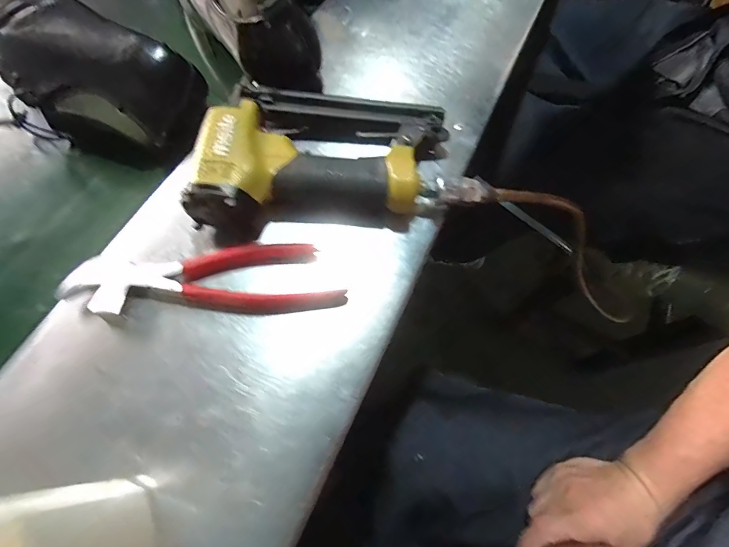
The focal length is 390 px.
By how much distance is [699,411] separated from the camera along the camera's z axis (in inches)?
14.10

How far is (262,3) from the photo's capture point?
0.956 ft

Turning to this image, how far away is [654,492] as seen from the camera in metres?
0.365

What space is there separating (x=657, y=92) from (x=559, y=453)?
20.24 inches

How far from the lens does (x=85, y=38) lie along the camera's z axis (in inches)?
12.95

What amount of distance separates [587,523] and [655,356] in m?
0.679

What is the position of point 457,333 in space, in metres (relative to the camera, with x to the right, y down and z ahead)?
(0.250, 0.161, 1.055)

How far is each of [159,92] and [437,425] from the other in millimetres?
464

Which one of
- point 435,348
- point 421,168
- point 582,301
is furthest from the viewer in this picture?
point 435,348

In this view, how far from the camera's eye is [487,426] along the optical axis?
0.478 m

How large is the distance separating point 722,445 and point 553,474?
0.482ft

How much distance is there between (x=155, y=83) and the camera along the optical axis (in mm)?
339

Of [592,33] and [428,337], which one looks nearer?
[592,33]

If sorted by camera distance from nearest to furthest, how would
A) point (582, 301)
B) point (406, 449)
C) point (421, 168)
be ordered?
point (421, 168), point (406, 449), point (582, 301)

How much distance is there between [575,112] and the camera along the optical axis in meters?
0.549

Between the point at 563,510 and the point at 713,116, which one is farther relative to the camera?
the point at 713,116

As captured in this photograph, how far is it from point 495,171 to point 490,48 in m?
0.214

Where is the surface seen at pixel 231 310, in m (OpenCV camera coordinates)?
(-0.094, 0.026, 0.276)

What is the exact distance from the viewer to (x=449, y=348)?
3.471ft

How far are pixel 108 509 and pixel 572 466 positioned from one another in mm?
418

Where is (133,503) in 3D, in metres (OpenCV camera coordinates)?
(-0.128, 0.127, 0.216)

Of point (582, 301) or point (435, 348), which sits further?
point (435, 348)

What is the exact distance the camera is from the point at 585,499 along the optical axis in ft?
1.200
